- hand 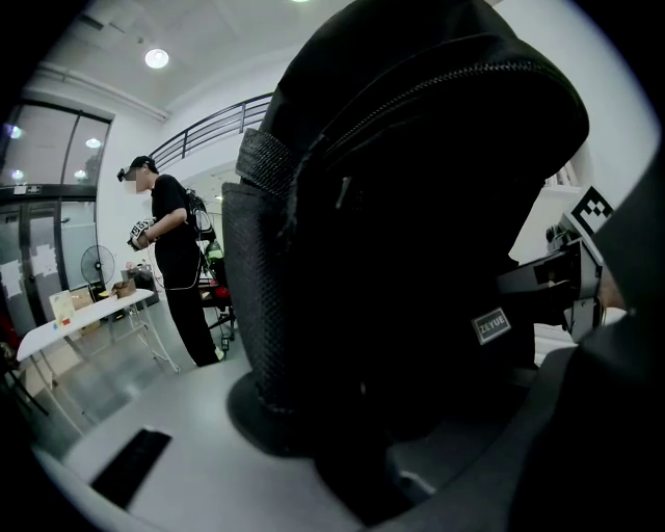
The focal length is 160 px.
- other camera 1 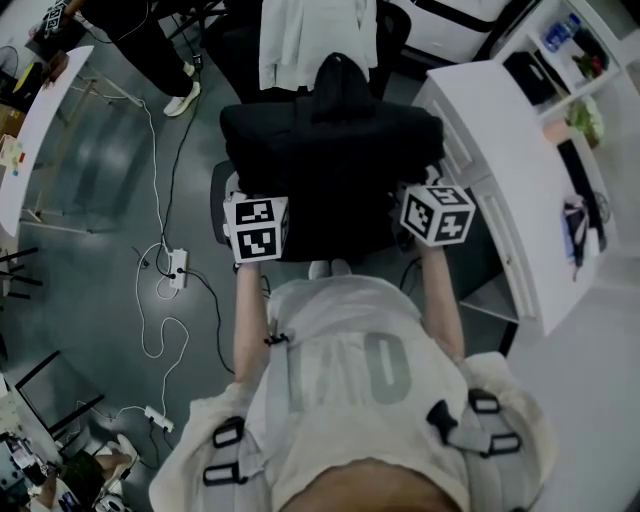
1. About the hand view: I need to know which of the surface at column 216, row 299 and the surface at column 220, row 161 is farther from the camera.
the surface at column 220, row 161
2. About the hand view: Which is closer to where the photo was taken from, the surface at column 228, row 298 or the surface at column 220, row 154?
the surface at column 228, row 298
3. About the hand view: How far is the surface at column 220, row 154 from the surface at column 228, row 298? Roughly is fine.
228 centimeters
